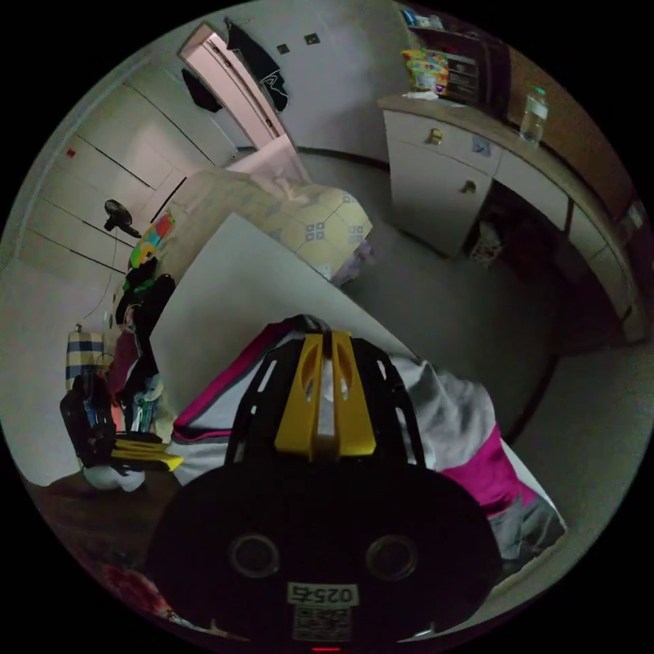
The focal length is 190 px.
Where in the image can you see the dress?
(464, 430)

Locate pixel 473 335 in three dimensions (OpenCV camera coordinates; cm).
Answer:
(97.3, 1.0, 107.9)

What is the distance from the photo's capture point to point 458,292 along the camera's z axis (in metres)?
1.14

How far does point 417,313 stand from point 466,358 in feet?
1.49

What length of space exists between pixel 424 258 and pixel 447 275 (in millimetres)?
208

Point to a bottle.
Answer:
(534,112)

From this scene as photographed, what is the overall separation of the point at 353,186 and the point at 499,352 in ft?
6.00

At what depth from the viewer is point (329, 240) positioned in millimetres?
735

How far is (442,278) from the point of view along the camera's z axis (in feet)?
3.88

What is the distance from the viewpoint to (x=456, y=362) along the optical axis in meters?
1.08

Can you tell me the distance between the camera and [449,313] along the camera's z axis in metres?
1.14

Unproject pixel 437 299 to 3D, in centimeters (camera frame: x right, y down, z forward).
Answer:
(73.9, -23.6, 117.1)

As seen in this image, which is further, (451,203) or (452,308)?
(452,308)

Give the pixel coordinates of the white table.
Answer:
(238,293)

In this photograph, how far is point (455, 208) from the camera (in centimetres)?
75.1

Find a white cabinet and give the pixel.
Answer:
(443, 170)

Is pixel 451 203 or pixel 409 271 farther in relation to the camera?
pixel 409 271

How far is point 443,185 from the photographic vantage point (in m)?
0.68

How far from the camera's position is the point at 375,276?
4.236 feet

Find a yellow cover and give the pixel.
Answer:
[286, 204]

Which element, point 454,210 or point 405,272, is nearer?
point 454,210

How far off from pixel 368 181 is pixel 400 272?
1014mm
